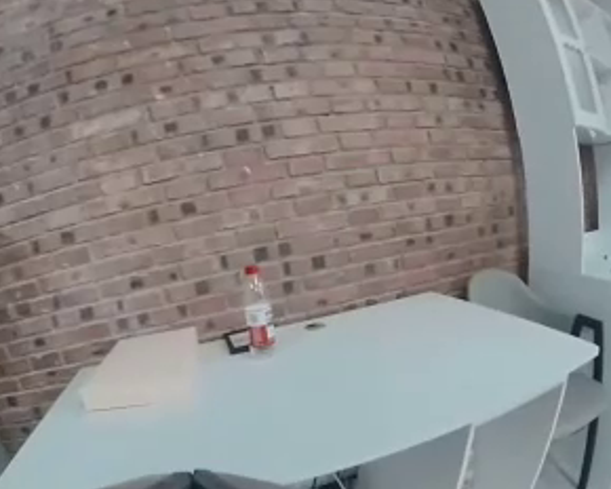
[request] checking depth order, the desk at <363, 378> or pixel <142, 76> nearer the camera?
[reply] desk at <363, 378>
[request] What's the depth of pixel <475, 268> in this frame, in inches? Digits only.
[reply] 51
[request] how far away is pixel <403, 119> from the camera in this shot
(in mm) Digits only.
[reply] 1132
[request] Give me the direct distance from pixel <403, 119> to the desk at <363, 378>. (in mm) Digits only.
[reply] 883
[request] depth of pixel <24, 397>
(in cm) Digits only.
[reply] 66
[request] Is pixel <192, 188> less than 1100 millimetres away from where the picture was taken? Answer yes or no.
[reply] yes
